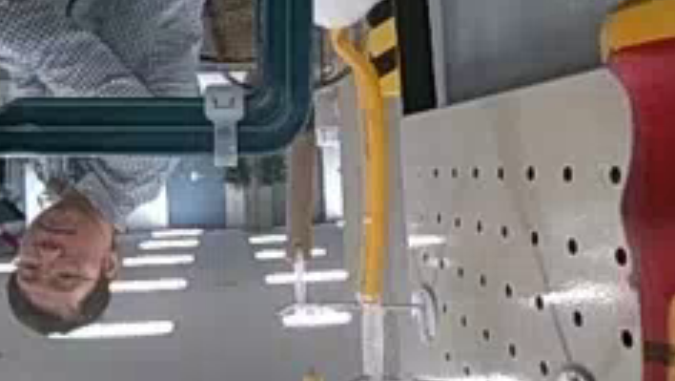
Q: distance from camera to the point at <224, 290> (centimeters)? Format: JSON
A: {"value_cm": 395.8}
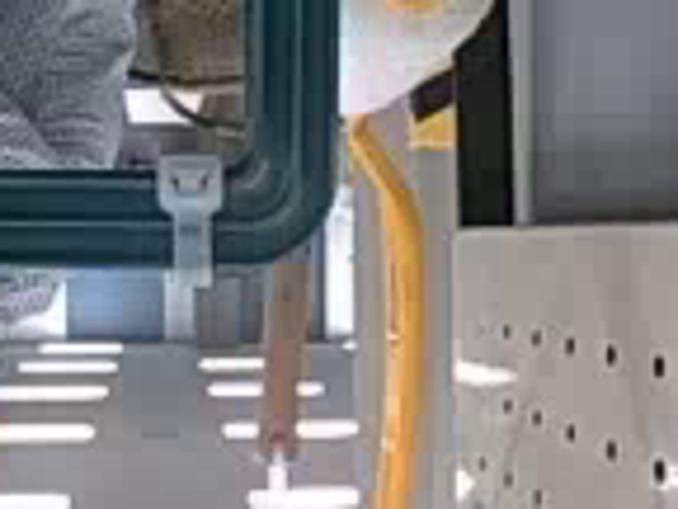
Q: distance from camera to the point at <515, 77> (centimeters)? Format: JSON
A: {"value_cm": 47.1}
